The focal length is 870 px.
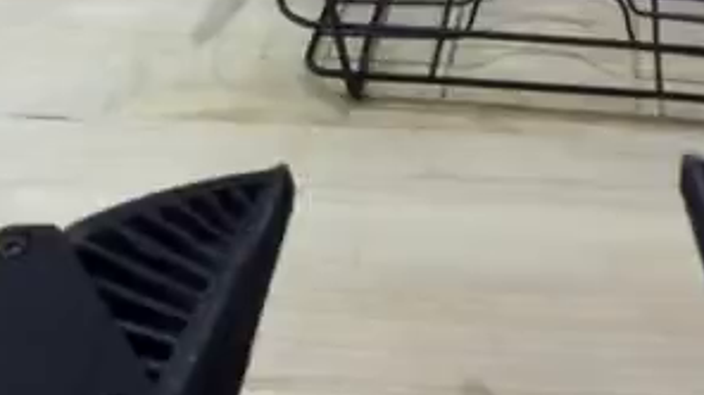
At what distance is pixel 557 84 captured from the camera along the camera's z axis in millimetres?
427

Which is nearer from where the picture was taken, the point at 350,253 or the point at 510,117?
the point at 350,253

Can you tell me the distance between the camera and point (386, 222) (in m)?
0.392

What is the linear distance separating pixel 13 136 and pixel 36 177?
33mm

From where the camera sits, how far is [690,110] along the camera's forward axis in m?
0.411

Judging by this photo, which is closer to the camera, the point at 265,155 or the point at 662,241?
the point at 662,241

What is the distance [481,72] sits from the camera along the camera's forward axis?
44.2cm

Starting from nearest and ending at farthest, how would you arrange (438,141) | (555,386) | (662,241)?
(555,386) → (662,241) → (438,141)

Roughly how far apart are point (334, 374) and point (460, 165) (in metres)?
0.115

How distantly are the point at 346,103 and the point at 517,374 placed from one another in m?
0.167

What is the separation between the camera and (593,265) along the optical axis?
0.364 meters

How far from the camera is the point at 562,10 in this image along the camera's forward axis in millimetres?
468

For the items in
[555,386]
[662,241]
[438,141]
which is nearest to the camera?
[555,386]

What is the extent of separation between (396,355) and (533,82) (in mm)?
164

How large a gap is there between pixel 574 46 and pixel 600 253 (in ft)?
0.436

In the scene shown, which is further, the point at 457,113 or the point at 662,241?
the point at 457,113

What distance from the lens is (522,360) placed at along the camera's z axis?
34.3 cm

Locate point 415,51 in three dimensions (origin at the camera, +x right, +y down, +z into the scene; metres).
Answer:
(0.033, -0.078, 0.457)

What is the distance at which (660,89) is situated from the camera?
41.7 cm

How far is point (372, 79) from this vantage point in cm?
44.5

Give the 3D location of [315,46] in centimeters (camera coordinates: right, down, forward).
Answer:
(-1.9, -7.9, 45.3)

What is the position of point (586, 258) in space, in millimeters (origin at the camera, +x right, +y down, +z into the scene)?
(100, 26, 367)
